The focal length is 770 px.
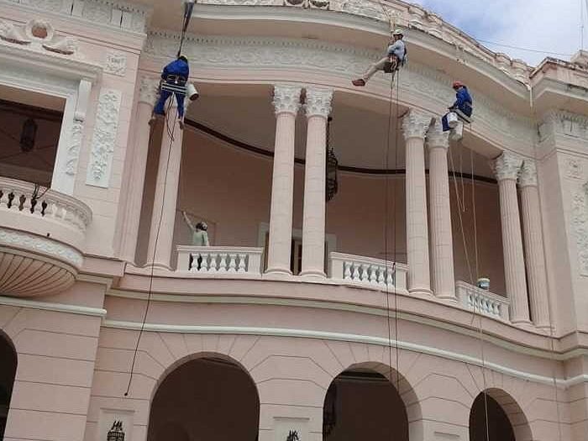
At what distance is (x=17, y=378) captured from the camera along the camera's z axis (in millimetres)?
12059

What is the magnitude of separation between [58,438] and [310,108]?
787 cm

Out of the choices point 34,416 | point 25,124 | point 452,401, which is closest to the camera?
point 34,416

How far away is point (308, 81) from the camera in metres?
15.9

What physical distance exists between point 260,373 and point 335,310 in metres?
1.77

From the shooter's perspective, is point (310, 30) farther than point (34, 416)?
Yes

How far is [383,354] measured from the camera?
13897mm

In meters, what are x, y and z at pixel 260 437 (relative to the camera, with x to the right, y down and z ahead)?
(-0.55, 3.62, 12.91)

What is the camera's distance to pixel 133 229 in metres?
14.4

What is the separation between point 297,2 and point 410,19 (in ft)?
9.44

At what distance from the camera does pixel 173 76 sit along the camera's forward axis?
14627 mm

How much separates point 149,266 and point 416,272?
201 inches

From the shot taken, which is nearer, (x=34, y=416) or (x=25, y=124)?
(x=34, y=416)

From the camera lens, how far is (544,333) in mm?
16260

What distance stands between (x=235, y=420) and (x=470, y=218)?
8.10 meters

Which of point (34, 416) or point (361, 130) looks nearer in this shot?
point (34, 416)

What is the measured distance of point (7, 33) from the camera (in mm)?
14021

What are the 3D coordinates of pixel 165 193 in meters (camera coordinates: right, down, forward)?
(-2.48, -0.52, 14.92)

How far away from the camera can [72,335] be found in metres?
12.6

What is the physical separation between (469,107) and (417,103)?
3.77 ft

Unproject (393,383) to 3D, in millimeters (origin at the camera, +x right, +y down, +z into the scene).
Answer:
(1830, 2997, 14232)

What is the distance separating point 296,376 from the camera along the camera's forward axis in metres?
13.3

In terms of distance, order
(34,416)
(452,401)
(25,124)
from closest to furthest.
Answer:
(34,416), (452,401), (25,124)
